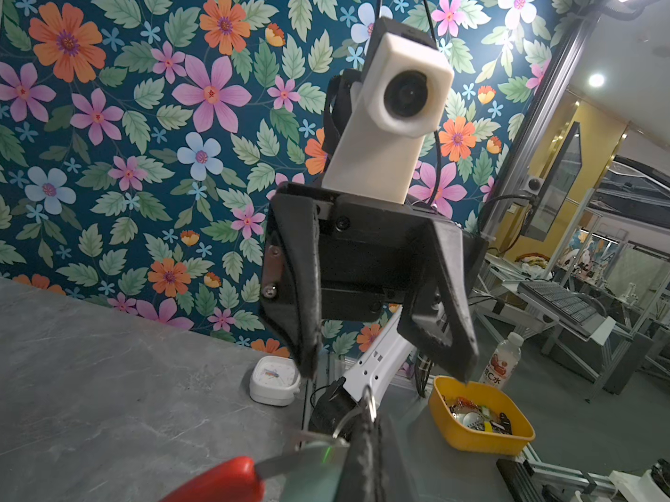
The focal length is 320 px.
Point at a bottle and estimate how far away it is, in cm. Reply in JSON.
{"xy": [507, 353], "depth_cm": 89.0}
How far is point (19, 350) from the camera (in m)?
0.498
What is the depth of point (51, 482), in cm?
37.2
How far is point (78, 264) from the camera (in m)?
0.687
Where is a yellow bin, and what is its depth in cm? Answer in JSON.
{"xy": [466, 440], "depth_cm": 66.6}
